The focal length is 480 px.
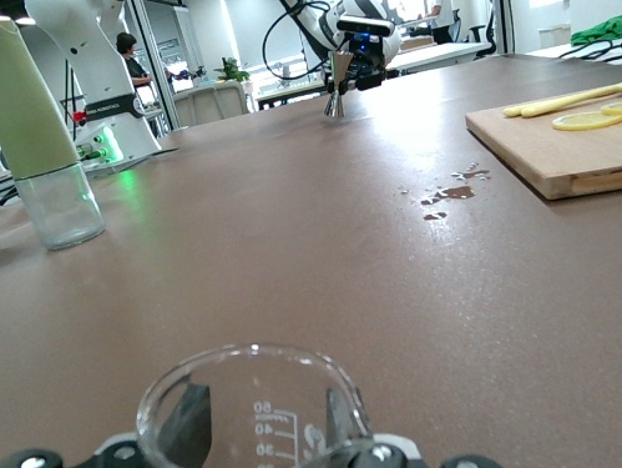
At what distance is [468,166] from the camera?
1.535ft

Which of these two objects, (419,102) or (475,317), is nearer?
(475,317)

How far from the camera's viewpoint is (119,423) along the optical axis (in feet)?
0.696

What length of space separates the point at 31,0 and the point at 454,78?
98.5 centimetres

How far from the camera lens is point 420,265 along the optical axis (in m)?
0.292

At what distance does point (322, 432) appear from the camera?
0.151 meters

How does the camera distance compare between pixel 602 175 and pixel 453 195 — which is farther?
pixel 453 195

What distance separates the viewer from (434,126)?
2.307 ft

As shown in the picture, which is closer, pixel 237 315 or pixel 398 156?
pixel 237 315

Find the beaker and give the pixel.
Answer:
[246, 428]

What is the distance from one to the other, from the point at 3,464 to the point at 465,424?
13.8 cm

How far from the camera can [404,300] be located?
0.846 feet

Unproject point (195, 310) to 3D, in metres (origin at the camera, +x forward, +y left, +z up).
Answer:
(0.305, 0.074, -0.048)

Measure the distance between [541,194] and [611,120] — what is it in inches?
5.42

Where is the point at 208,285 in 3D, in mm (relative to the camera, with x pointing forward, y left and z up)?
(337, 72, -36)

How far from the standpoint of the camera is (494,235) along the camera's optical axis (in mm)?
309

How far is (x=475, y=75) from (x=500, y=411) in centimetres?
117.1

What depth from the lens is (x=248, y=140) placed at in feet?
3.380
